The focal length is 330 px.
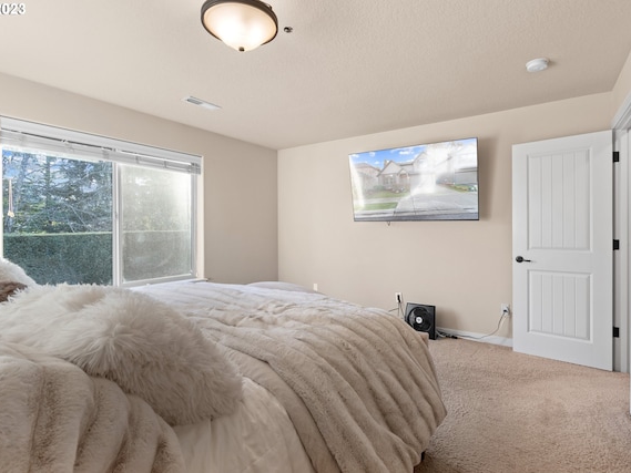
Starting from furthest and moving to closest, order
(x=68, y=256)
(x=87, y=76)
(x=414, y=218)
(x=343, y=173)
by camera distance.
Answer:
(x=343, y=173)
(x=414, y=218)
(x=68, y=256)
(x=87, y=76)

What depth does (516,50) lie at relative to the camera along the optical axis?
219 cm

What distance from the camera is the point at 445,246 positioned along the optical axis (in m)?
3.74

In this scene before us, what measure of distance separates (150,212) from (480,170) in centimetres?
367

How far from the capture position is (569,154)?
2.92 meters

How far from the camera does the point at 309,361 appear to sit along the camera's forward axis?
1145 millimetres

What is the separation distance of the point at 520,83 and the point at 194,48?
2.57 metres

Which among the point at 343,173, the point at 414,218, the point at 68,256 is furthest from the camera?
the point at 343,173

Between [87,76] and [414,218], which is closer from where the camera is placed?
[87,76]

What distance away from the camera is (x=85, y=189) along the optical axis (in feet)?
10.8

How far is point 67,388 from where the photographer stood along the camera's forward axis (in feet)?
2.04

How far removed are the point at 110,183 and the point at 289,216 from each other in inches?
91.4

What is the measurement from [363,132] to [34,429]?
4079 mm

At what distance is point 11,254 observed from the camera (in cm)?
287

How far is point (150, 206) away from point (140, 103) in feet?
3.60

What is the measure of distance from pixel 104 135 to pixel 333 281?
10.1 feet

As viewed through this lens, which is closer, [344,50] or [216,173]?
[344,50]

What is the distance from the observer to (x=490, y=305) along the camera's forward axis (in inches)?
136

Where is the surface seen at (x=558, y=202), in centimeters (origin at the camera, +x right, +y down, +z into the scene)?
(227, -32, 297)

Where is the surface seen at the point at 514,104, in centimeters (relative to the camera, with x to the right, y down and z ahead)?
(196, -130, 317)

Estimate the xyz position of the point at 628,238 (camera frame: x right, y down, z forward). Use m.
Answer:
(2.63, 0.02, 2.65)

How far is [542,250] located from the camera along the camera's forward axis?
120 inches

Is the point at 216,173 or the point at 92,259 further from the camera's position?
the point at 216,173
